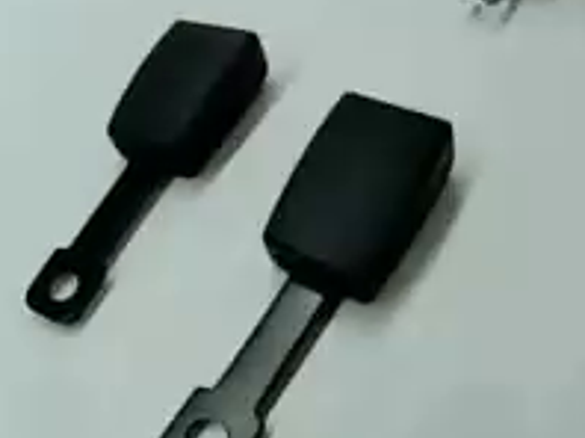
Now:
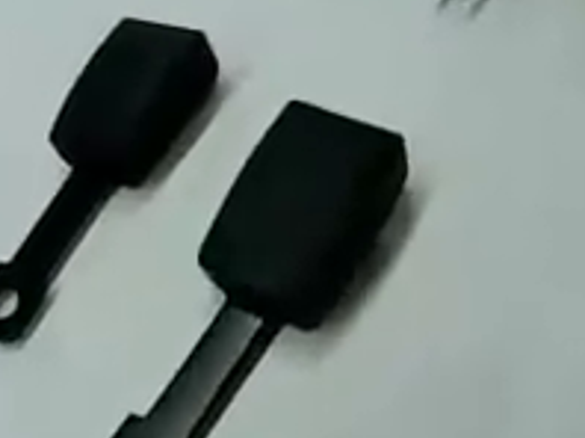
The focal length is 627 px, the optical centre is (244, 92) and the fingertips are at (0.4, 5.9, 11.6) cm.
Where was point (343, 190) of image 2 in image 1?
[397, 174]
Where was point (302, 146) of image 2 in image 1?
[358, 133]
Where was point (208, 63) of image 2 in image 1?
[259, 63]
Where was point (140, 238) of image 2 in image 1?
[197, 224]
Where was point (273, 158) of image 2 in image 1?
[331, 144]
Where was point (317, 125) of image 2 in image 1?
[371, 114]
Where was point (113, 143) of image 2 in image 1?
[170, 136]
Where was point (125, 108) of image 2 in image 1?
[181, 103]
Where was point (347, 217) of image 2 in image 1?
[401, 199]
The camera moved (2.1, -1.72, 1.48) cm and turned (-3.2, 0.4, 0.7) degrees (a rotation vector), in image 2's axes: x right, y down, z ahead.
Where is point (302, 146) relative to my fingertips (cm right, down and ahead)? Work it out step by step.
Match in image 1: (358, 133)
Lens distortion: small
Without the rotation = (358, 133) rotated by (3.2, -0.4, -0.7) degrees = (354, 97)
Disparity in x = 354 − 302 = 52 px
Pixels from centre = 354 − 244 = 110 px
Depth = (focal length × move right − pixels from centre × move ahead) ÷ disparity = (627 × 2.1 − 110 × 1.48) ÷ 52 = (1316.7 − 162.8) ÷ 52 = 1153.9 ÷ 52 = 22.2 cm
Right of the camera = (x − centre x) × depth ÷ focal length = (302 − 244) × 22.2 ÷ 627 = 2.1 cm
Down from the camera = (y − centre y) × depth ÷ focal length = (146 − 92) × 22.2 ÷ 627 = 1.9 cm
From the fingertips = (right, down, depth) − fingertips = (2.1, 1.9, 22.2) − (0.4, 5.9, 11.6) = (1.7, -4.0, 10.6) cm
Between the fingers? no
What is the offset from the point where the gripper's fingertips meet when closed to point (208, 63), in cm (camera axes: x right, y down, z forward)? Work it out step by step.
Match in image 1: (259, 63)
Lens distortion: small
Without the rotation = (259, 63) rotated by (3.2, -0.4, -0.7) degrees = (254, 28)
Disparity in x = 254 − 208 = 46 px
Pixels from centre = 254 − 244 = 10 px
Depth = (focal length × move right − pixels from centre × move ahead) ÷ disparity = (627 × 2.1 − 10 × 1.48) ÷ 46 = (1316.7 − 14.8) ÷ 46 = 1301.9 ÷ 46 = 28.3 cm
Right of the camera = (x − centre x) × depth ÷ focal length = (208 − 244) × 28.3 ÷ 627 = -1.6 cm
Down from the camera = (y − centre y) × depth ÷ focal length = (63 − 92) × 28.3 ÷ 627 = -1.3 cm
From the fingertips = (right, down, depth) − fingertips = (-1.6, -1.3, 28.3) − (0.4, 5.9, 11.6) = (-2.0, -7.2, 16.7) cm
Between the fingers? no
